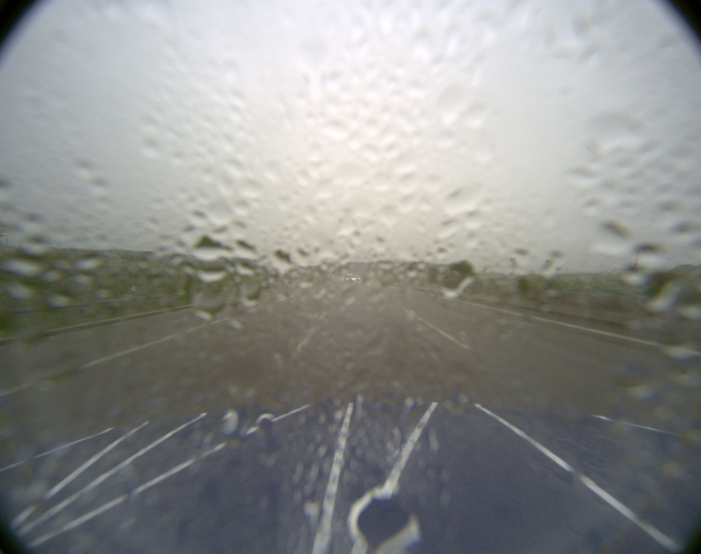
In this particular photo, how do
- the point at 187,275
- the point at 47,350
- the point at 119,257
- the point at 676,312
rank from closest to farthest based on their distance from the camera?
the point at 676,312
the point at 47,350
the point at 119,257
the point at 187,275

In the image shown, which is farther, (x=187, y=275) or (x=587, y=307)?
(x=187, y=275)

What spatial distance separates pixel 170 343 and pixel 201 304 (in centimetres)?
1184

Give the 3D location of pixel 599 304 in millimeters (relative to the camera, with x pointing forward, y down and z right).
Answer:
(7302, 723, 7338)

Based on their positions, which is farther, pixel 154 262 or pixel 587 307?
pixel 154 262

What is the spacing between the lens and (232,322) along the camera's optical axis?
9872 mm

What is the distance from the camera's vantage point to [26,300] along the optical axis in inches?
426

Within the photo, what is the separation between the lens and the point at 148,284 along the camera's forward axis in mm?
18472

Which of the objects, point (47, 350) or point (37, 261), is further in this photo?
point (37, 261)

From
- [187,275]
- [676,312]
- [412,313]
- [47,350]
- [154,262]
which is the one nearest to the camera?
[676,312]

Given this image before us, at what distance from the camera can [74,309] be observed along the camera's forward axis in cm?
1000

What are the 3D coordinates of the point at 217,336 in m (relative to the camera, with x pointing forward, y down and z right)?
(7.45, 1.70, -4.06)

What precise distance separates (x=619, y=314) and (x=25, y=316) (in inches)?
737

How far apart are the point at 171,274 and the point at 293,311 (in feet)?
57.4

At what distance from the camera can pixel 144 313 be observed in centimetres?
1290

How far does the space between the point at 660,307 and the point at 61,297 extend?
22624mm

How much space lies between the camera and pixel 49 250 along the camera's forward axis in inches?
583

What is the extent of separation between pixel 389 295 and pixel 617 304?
45.7ft

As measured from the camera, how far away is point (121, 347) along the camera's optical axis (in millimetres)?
6505

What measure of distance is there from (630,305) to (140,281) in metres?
25.9

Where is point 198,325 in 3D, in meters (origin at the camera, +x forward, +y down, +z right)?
(9.29, 1.73, -5.77)

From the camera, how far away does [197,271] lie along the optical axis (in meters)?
29.7

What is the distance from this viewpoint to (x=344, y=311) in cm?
1171
